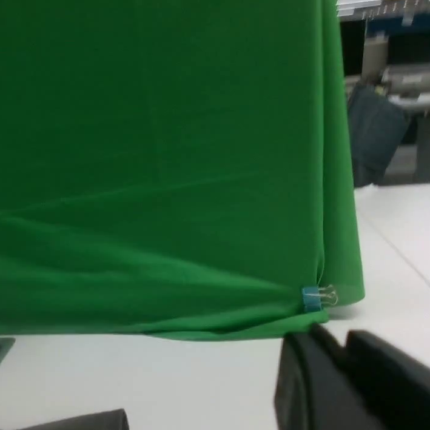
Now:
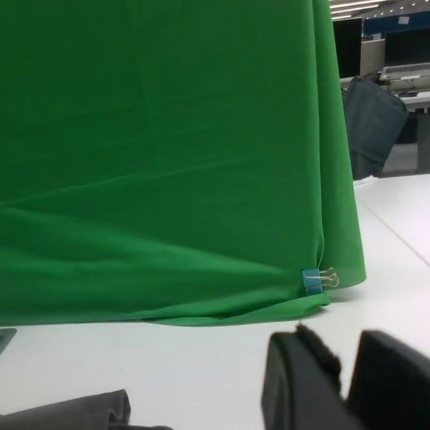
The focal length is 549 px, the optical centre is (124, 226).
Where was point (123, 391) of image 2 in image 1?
[122, 410]
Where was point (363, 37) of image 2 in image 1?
[366, 37]
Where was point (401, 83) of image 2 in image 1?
[402, 86]
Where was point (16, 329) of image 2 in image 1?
[15, 339]
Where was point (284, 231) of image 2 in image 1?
[286, 248]
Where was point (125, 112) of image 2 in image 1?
[130, 126]
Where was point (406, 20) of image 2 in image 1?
[409, 21]
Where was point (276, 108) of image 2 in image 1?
[281, 126]
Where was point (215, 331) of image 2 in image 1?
[214, 346]
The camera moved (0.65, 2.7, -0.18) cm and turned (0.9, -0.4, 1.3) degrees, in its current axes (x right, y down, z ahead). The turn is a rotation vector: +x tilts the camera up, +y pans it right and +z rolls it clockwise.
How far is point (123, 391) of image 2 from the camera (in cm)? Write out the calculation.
Same point in image 1: (122, 410)
Lens distortion: small
Corrected for the turn = (122, 410) rotated by (-0.9, 0.4, -1.3) degrees = (130, 420)
Shift in y = 420 - 391 = 29 px
Pixels from centre = 420 - 226 = 194 px
Depth = (focal length * move down - pixels from centre * move ahead) / shift = (549 * 2.7 - 194 * (-0.18)) / 29 = (1482.3 - (-34.92)) / 29 = 1517.22 / 29 = 52.3 cm
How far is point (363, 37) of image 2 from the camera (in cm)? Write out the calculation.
Same point in image 1: (366, 37)
Lens distortion: small
Corrected for the turn = (366, 37) rotated by (-0.9, 0.4, -1.3) degrees = (365, 41)
Shift in y = 41 - 37 = 4 px, too small to triangulate
Depth ~ 281.7 cm
